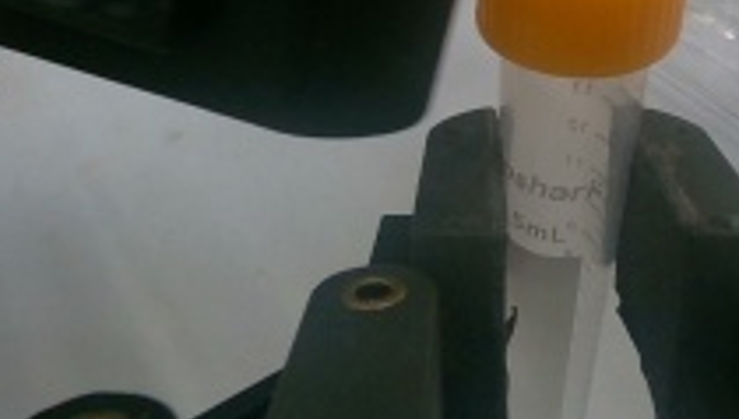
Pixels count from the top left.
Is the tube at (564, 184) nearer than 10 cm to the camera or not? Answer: yep
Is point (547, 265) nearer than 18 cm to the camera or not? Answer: yep
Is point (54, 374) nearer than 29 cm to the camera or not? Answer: yep
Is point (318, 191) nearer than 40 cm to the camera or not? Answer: yep
